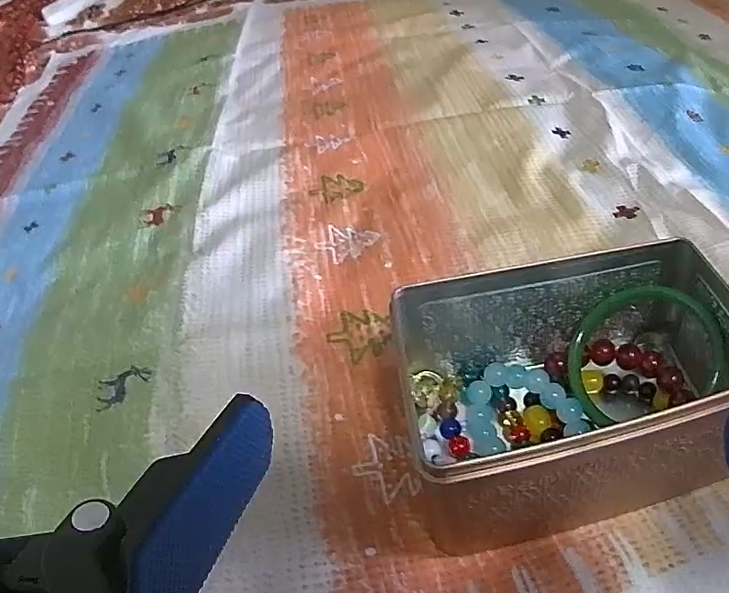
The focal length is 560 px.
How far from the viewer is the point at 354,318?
0.312m

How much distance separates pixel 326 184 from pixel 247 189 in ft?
0.201

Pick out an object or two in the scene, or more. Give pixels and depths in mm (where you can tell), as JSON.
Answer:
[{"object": "cloth", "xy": [451, 155], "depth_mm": 424}, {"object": "bangle", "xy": [648, 352]}, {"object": "tin box", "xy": [584, 448], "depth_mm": 165}]

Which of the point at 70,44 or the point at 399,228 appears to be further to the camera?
the point at 70,44

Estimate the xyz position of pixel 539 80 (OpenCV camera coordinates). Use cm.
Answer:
(16.7, -21.3, 50.6)

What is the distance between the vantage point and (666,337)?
25.4 centimetres

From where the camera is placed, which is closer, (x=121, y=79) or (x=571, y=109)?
(x=571, y=109)

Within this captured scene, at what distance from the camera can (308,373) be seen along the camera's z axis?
0.284 meters

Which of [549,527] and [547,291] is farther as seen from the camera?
[547,291]

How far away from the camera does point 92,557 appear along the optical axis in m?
0.069

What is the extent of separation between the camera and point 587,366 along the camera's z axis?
0.258 meters

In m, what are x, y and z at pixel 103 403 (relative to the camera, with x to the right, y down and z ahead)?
(-0.144, 0.059, 0.281)

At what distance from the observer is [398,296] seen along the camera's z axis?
22.8cm

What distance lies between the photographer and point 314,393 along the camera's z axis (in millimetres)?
275

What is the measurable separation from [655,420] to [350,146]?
348 millimetres

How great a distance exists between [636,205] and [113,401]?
35.4 centimetres

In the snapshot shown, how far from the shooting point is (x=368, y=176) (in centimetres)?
41.4

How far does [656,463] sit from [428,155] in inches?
12.12
